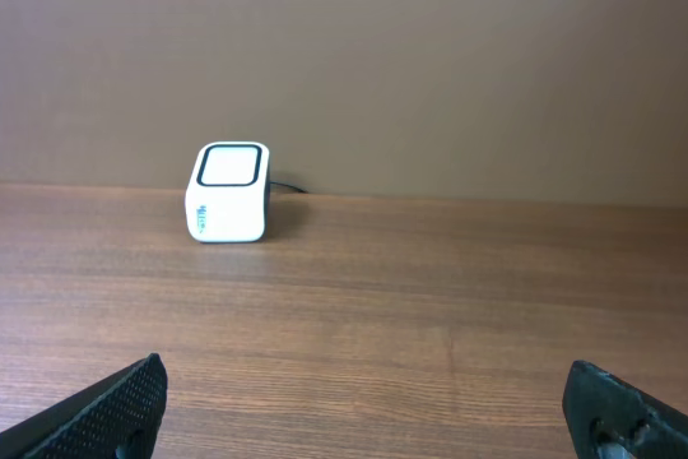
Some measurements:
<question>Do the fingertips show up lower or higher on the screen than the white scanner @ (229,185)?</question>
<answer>lower</answer>
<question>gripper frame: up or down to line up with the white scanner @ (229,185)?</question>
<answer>down</answer>
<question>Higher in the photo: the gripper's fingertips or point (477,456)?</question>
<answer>the gripper's fingertips</answer>
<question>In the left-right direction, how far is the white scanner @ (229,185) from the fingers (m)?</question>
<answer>left by 0.162m</answer>
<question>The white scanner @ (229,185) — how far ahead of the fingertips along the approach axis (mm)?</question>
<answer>389mm</answer>
